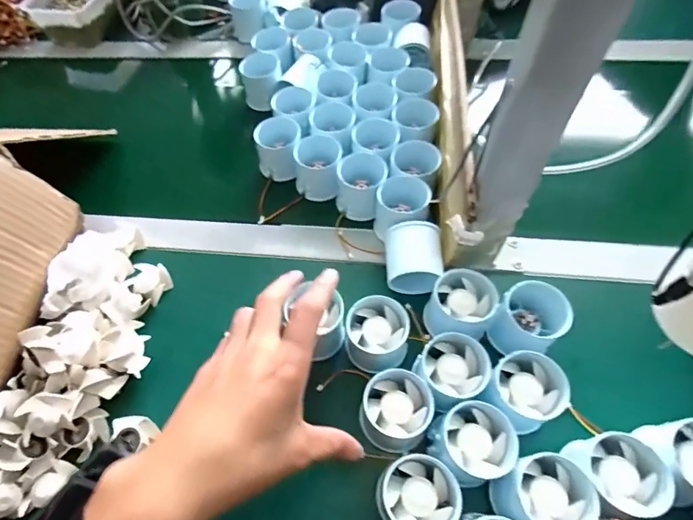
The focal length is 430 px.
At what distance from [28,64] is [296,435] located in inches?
38.18

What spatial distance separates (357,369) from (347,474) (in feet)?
0.286

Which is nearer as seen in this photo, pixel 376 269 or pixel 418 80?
pixel 376 269

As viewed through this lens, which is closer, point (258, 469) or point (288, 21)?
point (258, 469)

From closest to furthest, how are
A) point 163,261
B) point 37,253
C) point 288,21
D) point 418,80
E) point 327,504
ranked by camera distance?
point 327,504
point 37,253
point 163,261
point 418,80
point 288,21

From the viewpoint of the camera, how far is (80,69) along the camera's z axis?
0.733 metres

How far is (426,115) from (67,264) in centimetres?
41.3

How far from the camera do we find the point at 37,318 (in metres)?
0.382

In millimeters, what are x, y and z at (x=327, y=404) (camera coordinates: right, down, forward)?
(-18, 129, 386)

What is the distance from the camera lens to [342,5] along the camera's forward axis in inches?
25.33

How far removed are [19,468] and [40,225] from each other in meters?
0.212

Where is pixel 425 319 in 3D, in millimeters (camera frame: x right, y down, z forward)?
(74, 56, 415)

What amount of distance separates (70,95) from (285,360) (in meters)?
1.046

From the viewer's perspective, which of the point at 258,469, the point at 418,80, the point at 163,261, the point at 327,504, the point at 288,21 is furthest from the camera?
the point at 288,21

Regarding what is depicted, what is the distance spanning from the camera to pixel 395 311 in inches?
14.75

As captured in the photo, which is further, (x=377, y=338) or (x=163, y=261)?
(x=163, y=261)

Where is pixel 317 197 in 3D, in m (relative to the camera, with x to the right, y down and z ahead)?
(-0.034, -0.072, 0.499)

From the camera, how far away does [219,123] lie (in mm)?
868

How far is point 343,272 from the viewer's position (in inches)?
17.20

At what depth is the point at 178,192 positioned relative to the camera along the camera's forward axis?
3.249 ft

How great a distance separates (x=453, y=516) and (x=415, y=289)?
0.182 meters

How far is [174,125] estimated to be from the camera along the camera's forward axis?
87.4cm

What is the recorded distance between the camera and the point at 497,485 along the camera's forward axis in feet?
1.112
